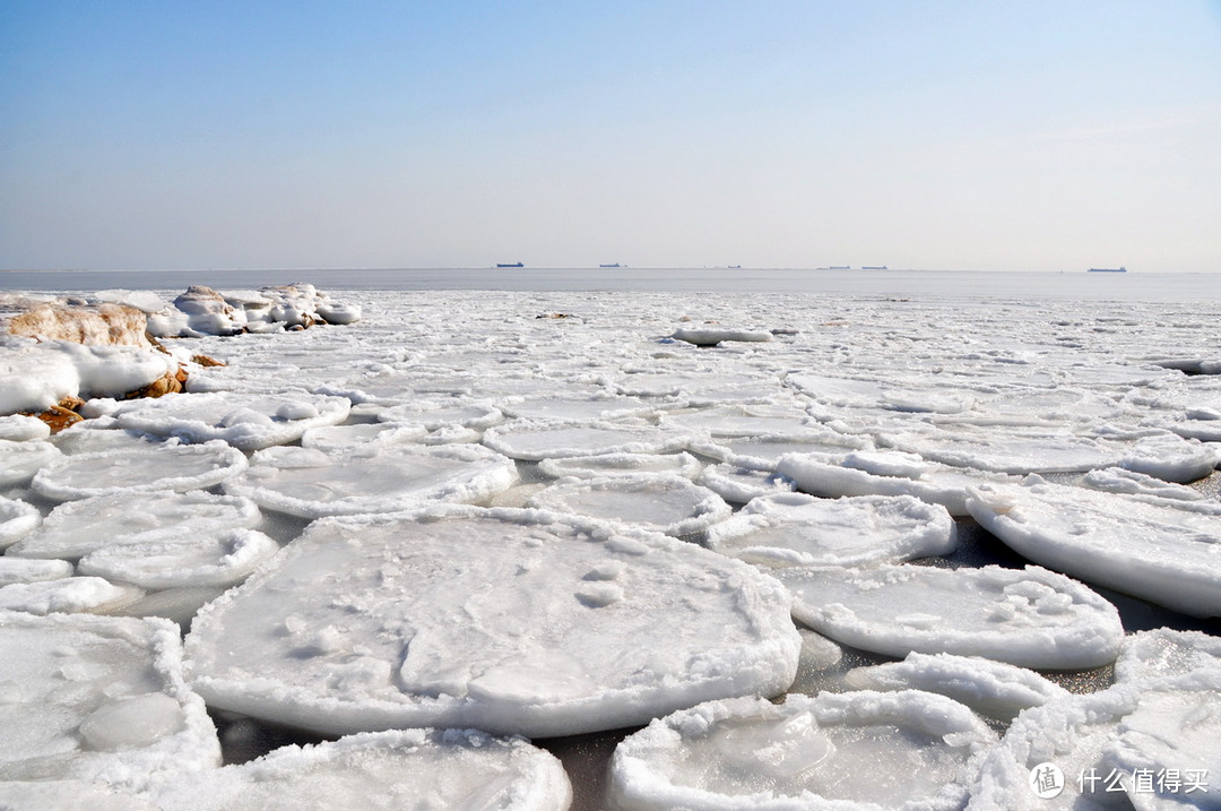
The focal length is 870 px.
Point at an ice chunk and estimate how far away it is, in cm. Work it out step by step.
Location: (509, 620)
Edge pixels: (187, 639), (788, 620)
Apparent size = sqrt((788 - 187)^2 + (639 - 620)^2) = 601 px
True size: about 235.0 cm
Distance from the camera = focal length * true size / apparent size = 870 * 235.0 / 601 = 340.2 cm
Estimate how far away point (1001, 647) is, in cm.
324.6
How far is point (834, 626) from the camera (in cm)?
342.5
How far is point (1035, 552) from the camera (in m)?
4.165
